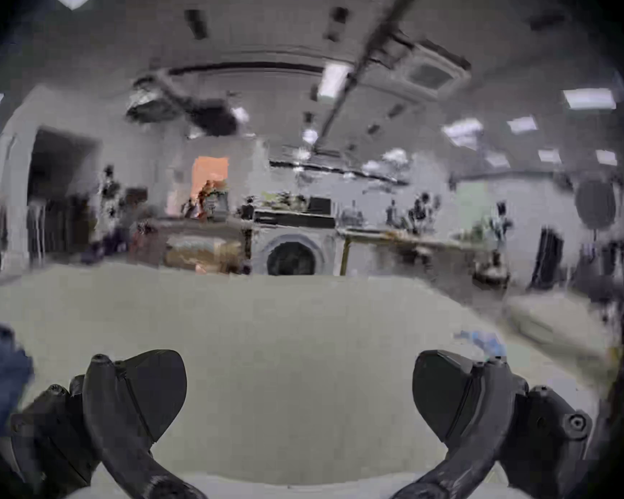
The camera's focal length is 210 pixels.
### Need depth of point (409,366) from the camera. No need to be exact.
Close to 0.38 m.

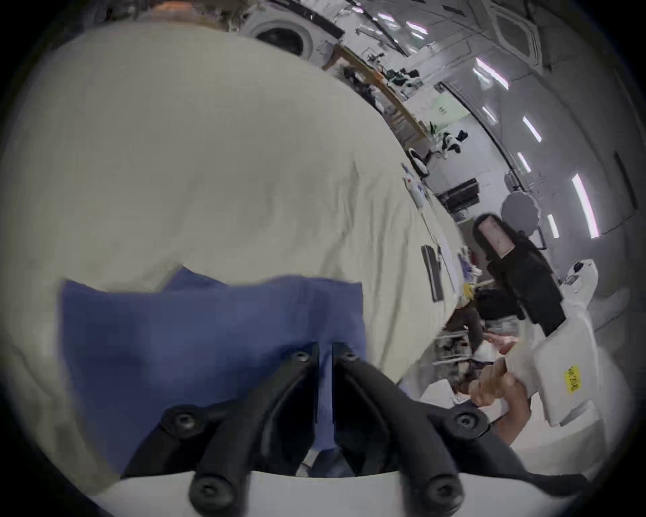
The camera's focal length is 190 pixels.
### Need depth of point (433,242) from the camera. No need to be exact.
Close to 0.58 m.

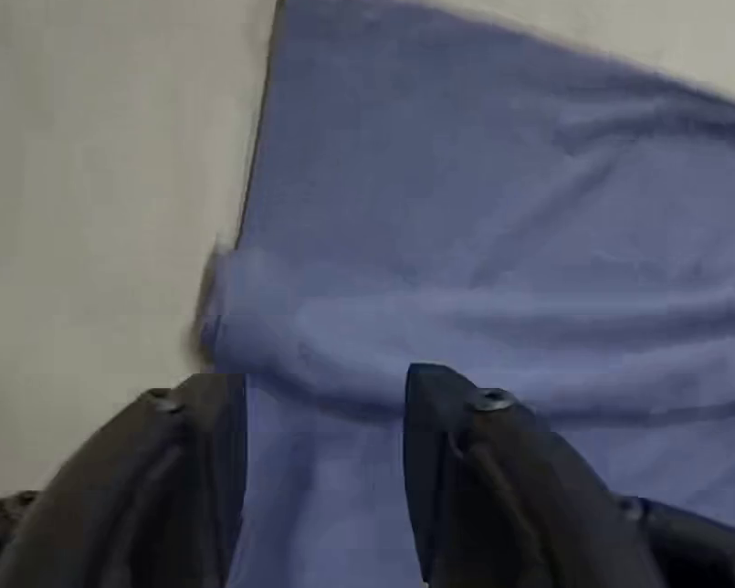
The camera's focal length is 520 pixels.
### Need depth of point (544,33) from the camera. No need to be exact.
Close to 0.30 m.

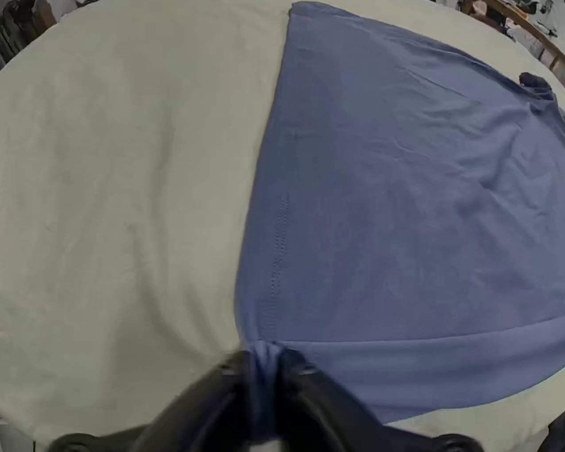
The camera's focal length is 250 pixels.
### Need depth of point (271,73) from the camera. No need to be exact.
Close to 0.20 m.

